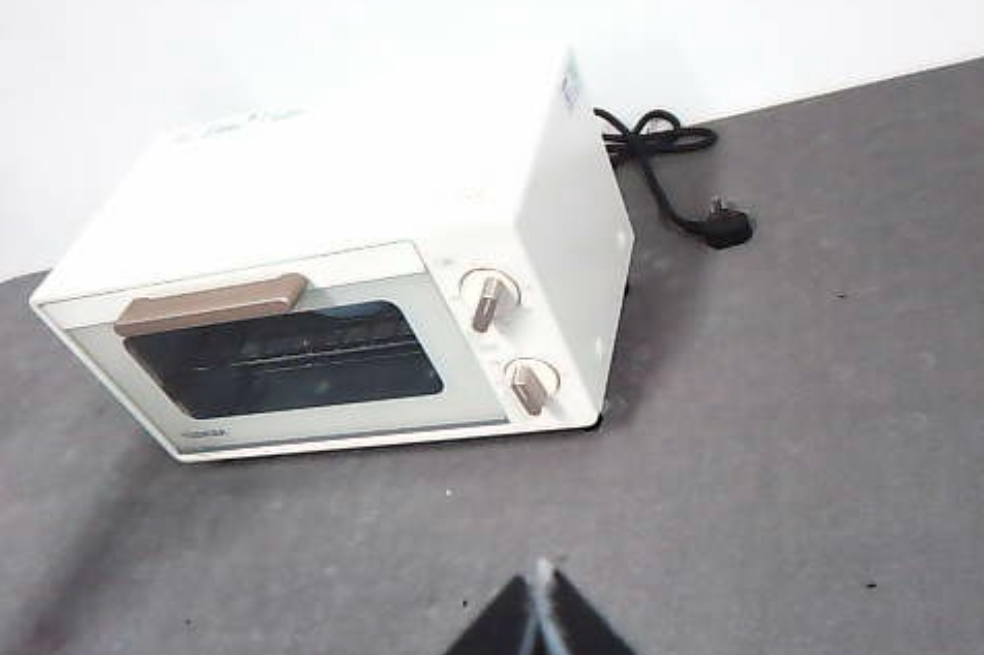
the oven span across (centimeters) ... 25.1
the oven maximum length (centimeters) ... 42.5
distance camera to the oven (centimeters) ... 55.7
